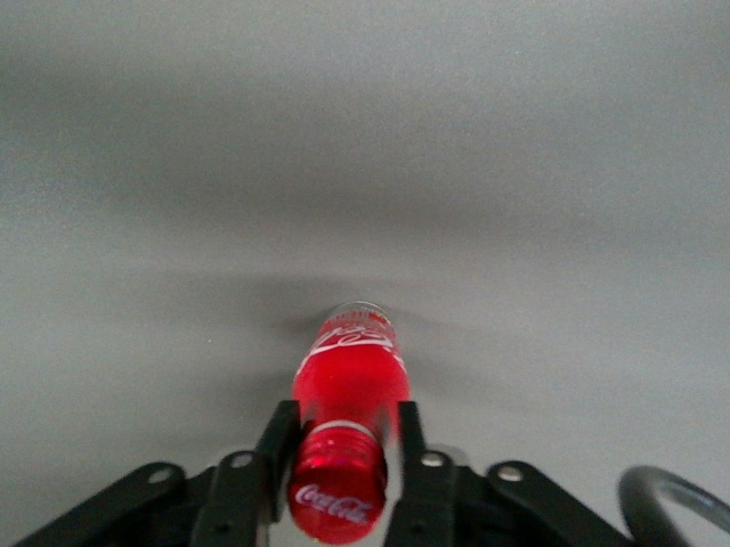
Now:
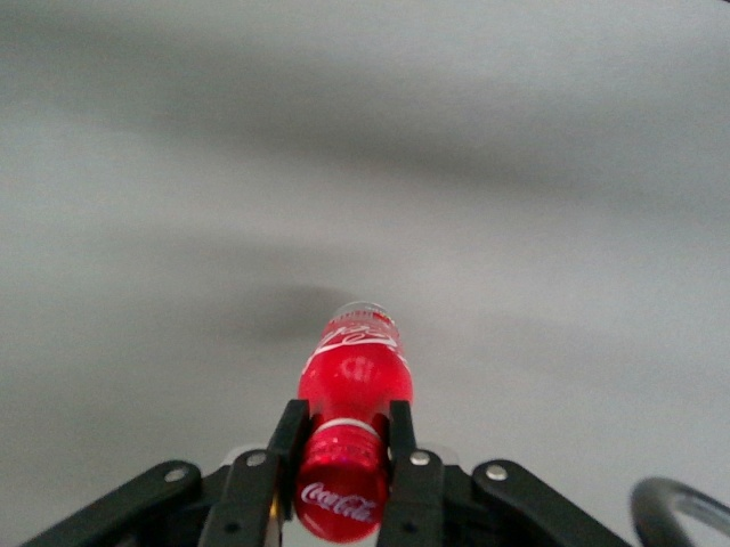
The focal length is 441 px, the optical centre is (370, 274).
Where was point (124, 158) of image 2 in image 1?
out of view
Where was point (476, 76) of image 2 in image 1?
[309, 72]
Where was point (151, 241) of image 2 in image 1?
out of view
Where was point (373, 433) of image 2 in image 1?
moved
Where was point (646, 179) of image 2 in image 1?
[575, 197]
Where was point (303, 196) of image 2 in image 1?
[79, 264]
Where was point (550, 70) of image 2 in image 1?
[415, 54]
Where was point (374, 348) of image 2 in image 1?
moved
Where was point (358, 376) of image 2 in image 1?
moved
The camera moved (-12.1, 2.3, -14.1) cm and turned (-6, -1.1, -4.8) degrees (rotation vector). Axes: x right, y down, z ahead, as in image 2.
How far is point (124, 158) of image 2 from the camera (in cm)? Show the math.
Match in image 1: out of view, so can't triangulate
Depth by eye ≈ 43.1 cm
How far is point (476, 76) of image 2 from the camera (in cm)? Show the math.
Match in image 1: (309, 72)
Lens distortion: small
Corrected for the turn = (309, 72) rotated by (6, 1.1, 4.8) degrees = (334, 9)
Shift in x = 334 - 476 = -142 px
Pixels from centre = 334 - 370 = -36 px
Depth = (focal length · move right - pixels from centre · move ahead) / shift = (441 · (-12.1) - (-36) · (-14.1)) / (-142) = (-5336.1 - 507.6) / (-142) = -5843.7 / (-142) = 41.2 cm
